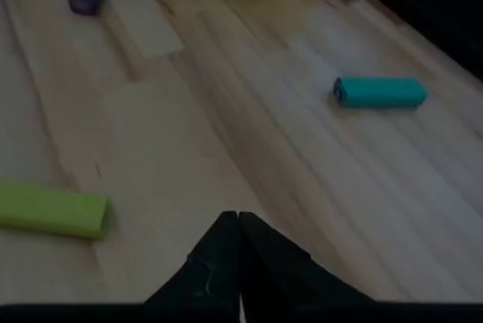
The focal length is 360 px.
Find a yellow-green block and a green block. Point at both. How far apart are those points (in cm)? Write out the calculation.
Yellow-green block: at (14, 204), depth ≈ 21.0 cm
Green block: at (359, 91), depth ≈ 29.9 cm
Difference across the image ≈ 25.6 cm
Depth difference = 29.9 - 21.0 = 8.9 cm
Total distance = √(difference across the image² + depth difference²) = √(25.6² + 8.9²) = 27.1 cm
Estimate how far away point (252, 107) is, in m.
0.295
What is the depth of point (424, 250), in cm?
23.5
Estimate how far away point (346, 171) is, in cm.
26.6
